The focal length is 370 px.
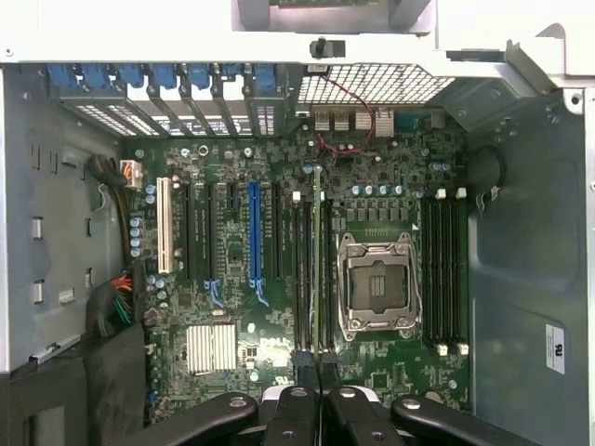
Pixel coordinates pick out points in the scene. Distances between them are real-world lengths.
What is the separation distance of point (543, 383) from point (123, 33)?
35.4 centimetres

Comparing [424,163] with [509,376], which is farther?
[424,163]

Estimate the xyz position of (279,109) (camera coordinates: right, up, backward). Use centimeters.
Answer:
(-1.3, 8.5, -26.4)

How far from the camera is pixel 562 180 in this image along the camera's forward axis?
0.240 meters

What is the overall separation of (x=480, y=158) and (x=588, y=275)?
0.152m

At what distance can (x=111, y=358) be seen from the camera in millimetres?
258

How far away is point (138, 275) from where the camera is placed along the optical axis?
327 mm

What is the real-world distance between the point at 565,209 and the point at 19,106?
34.1cm

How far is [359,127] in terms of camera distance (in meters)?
0.326

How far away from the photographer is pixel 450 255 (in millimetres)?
358

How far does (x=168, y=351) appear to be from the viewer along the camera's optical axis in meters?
0.343

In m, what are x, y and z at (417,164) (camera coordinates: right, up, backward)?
(0.119, 0.061, -0.359)

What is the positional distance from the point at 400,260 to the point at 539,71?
0.190 metres

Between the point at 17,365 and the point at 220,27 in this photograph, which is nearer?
the point at 17,365

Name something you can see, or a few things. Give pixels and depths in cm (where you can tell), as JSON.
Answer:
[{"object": "ram", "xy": [316, 242]}, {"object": "CPU socket", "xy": [377, 282], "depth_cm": 35.3}]

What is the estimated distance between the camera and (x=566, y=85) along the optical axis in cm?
21.3

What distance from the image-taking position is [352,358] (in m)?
0.354

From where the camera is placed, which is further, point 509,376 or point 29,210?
point 509,376
